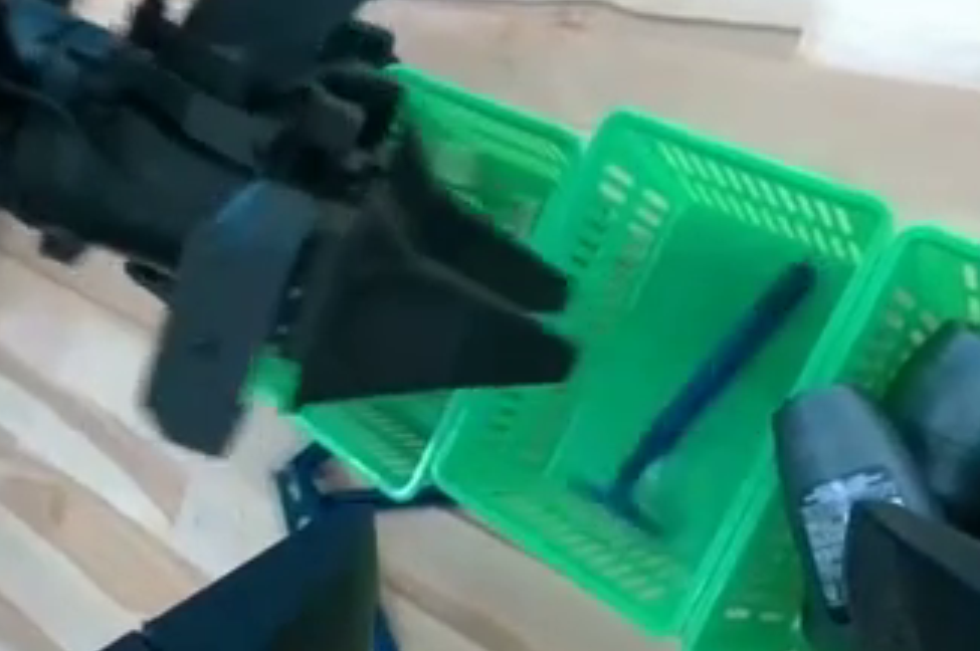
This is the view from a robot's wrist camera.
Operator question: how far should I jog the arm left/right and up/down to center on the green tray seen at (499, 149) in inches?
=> To center the green tray seen at (499, 149) on the tool axis, the gripper moves 1.1 inches left and 0.3 inches up.
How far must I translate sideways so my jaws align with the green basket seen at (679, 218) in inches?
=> To line the gripper up with the green basket seen at (679, 218), it needs to move 1.7 inches right.
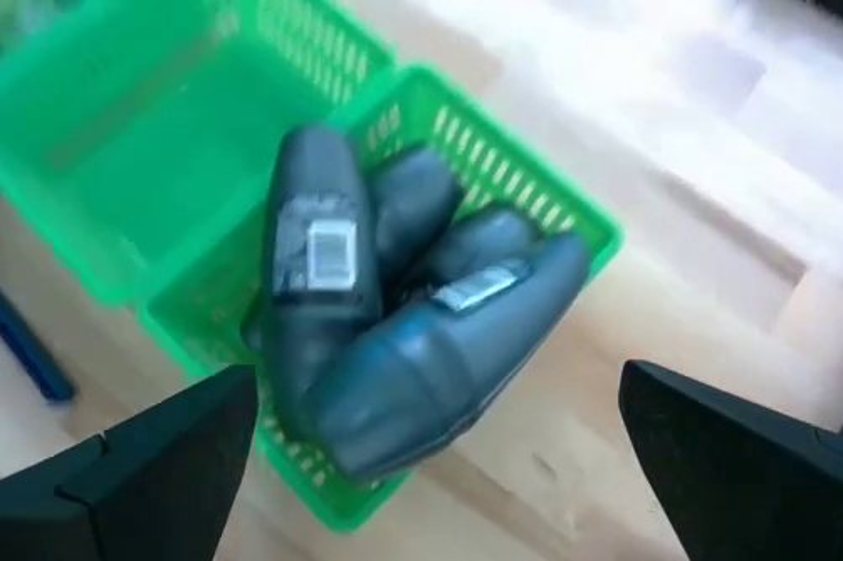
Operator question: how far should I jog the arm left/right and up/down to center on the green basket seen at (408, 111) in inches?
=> To center the green basket seen at (408, 111) on the tool axis, the gripper moves 0.3 inches left and 2.0 inches up.
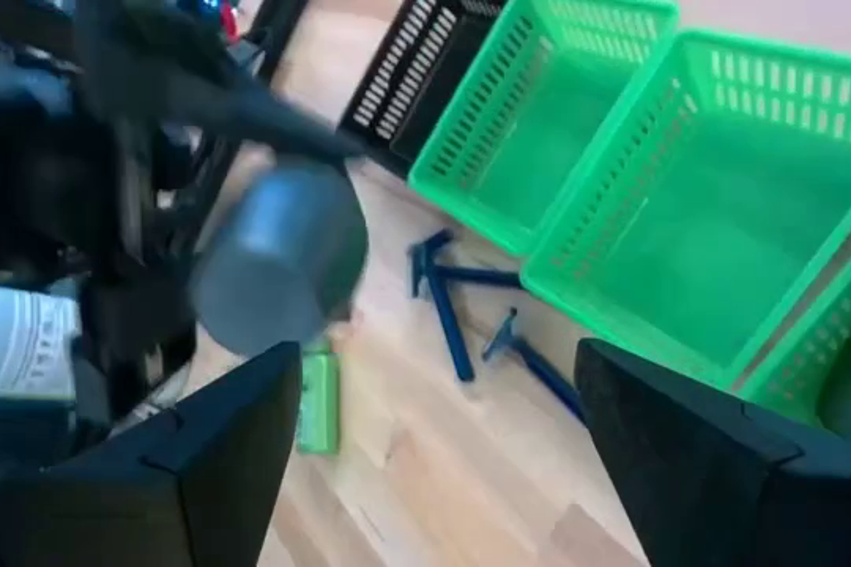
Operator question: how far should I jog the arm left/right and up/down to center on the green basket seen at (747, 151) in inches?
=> To center the green basket seen at (747, 151) on the tool axis, the gripper moves 6.8 inches right and 1.0 inches up.
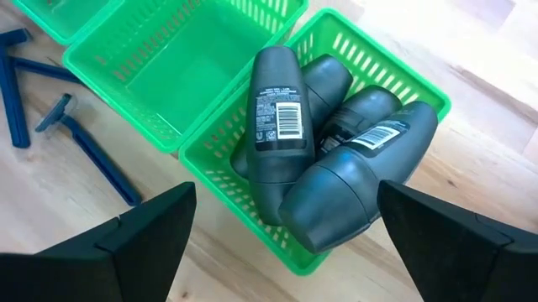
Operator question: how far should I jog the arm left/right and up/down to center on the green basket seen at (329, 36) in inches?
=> To center the green basket seen at (329, 36) on the tool axis, the gripper moves 1.4 inches right and 2.5 inches up.
